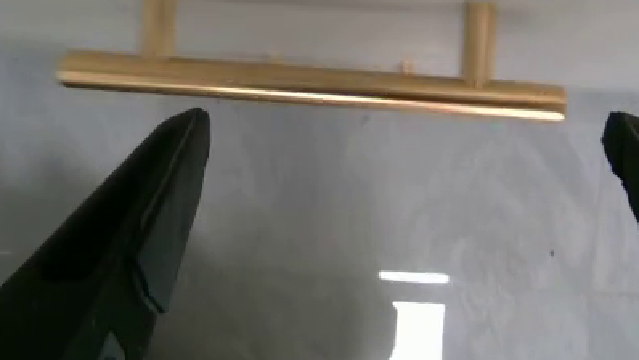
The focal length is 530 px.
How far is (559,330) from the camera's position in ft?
1.88

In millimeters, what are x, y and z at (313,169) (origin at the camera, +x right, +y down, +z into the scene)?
(-4, -12, 556)

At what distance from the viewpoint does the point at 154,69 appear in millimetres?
161

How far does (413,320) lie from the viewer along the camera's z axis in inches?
23.06

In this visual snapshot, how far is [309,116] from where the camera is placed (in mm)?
558

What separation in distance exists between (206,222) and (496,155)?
1.043ft

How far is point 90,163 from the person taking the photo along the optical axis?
0.61m

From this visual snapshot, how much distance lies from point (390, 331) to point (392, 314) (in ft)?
0.07

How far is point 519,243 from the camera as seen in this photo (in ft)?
1.83

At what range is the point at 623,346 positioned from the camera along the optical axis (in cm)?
58.2

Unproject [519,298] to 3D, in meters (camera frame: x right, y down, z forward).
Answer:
(0.220, 0.129, 0.568)

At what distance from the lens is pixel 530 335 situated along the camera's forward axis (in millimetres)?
576

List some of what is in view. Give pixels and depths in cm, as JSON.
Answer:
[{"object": "drawer handle", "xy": [310, 87], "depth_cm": 16.8}]

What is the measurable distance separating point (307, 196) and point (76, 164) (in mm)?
262

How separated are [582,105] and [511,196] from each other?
125 mm
